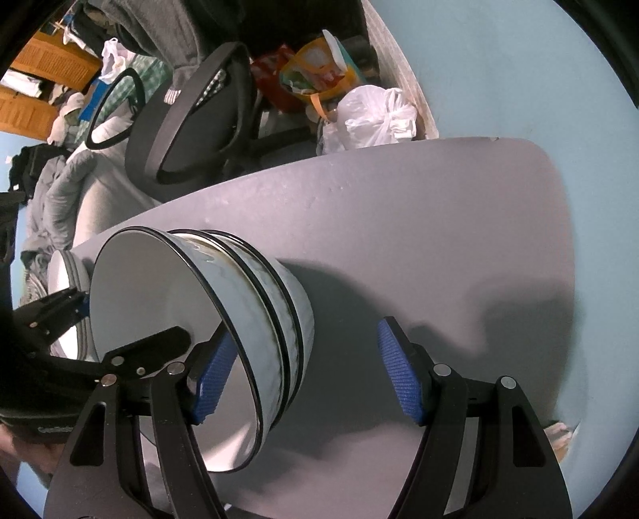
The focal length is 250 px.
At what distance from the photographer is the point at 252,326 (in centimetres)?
7.2

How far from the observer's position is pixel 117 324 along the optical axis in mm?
113

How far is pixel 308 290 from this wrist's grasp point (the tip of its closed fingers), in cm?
3.4

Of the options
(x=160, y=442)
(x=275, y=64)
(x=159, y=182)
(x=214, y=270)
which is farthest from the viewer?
(x=275, y=64)

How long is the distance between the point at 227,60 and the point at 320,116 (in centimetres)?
33.3

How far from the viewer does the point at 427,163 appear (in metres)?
0.134

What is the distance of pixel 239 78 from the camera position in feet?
1.146

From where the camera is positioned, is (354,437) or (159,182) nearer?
(354,437)

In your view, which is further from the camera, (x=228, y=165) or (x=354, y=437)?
(x=228, y=165)

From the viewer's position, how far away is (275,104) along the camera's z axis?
0.837m

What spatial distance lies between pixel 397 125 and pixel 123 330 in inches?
20.42

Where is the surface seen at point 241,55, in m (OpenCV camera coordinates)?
(-0.116, -0.352, 0.301)

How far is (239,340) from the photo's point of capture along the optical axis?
62 mm

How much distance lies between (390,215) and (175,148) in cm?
56.9

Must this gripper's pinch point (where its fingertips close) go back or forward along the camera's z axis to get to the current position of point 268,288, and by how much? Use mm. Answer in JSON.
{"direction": "back", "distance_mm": 35}

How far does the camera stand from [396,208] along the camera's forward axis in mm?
141

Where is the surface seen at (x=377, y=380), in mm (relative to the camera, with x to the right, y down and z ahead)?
(44, 79, 144)

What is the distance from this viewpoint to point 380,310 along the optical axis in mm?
144

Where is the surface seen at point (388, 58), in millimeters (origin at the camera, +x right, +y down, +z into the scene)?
(225, -577, 502)

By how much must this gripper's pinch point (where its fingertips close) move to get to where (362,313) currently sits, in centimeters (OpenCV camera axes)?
(3.2, -0.4, 1.9)

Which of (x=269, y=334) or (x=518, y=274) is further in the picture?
(x=518, y=274)

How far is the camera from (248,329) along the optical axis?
0.069 metres

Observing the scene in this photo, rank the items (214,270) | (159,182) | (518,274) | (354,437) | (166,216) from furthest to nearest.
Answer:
1. (159,182)
2. (166,216)
3. (354,437)
4. (518,274)
5. (214,270)

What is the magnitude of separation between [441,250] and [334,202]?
0.241 ft

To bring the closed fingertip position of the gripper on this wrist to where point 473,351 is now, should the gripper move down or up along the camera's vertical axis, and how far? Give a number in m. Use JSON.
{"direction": "down", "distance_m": 0.022}

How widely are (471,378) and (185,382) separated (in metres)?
0.163

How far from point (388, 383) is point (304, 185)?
14.3 cm
